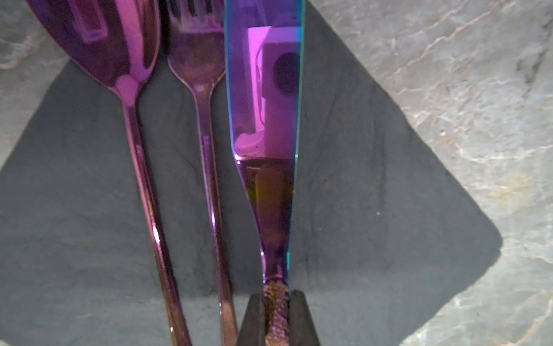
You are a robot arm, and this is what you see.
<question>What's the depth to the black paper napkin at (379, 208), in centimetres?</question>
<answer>10.6 centimetres</answer>
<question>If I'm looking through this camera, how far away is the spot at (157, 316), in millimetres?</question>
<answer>108 millimetres</answer>
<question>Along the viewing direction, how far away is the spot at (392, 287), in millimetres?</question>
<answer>117 millimetres</answer>
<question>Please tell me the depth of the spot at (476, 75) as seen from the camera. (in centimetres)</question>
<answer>9.8 centimetres</answer>
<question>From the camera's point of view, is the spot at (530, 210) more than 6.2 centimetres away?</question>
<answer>yes</answer>
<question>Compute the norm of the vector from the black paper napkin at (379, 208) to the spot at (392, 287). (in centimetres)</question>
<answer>4.4 centimetres</answer>
